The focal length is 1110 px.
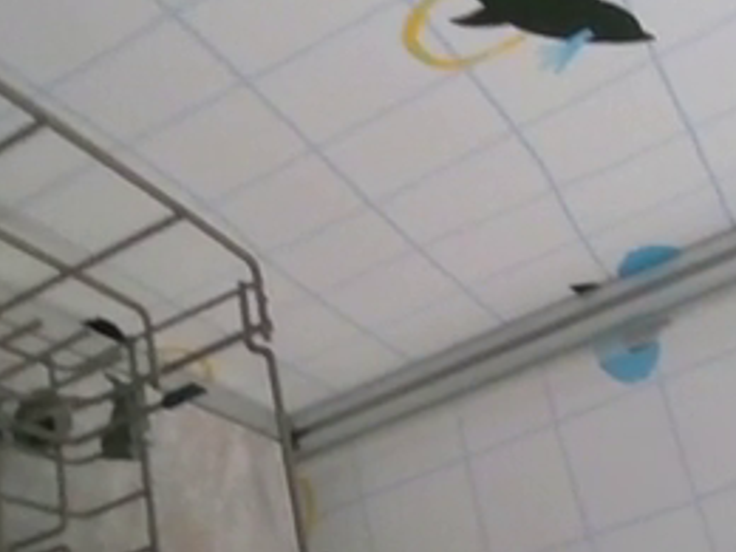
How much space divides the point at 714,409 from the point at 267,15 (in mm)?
452

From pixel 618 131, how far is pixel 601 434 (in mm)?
255

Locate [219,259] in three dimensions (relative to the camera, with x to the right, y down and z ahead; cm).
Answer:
(-9.4, -0.9, 70.6)

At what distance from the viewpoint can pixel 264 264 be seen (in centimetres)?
72.0

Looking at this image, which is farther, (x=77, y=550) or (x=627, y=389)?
(x=627, y=389)

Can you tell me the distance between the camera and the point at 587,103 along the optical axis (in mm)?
651

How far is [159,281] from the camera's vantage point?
2.341 feet

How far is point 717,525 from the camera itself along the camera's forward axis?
2.525ft

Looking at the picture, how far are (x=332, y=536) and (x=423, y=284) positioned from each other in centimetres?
25.1

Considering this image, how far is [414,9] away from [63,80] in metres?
0.171

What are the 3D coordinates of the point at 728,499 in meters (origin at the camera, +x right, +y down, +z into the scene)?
(0.254, 0.157, 0.773)

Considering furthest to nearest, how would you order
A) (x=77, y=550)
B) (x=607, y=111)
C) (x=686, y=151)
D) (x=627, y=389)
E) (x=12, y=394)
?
(x=627, y=389) > (x=686, y=151) > (x=607, y=111) > (x=77, y=550) > (x=12, y=394)

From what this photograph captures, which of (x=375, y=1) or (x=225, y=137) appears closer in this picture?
(x=375, y=1)

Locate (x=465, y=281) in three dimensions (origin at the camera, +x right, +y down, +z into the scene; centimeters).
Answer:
(6.9, 0.6, 80.0)

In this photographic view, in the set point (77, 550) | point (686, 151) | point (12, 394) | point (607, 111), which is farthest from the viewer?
point (686, 151)

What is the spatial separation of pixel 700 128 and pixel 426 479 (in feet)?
1.150

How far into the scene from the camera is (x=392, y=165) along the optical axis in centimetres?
66.0

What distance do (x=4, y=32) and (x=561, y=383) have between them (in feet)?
1.669

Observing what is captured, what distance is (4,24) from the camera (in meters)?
0.504

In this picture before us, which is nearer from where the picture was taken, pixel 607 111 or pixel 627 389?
pixel 607 111

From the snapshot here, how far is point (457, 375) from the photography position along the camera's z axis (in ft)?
2.878

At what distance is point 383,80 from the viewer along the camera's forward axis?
0.596 m

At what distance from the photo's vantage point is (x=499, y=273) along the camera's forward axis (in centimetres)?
79.8
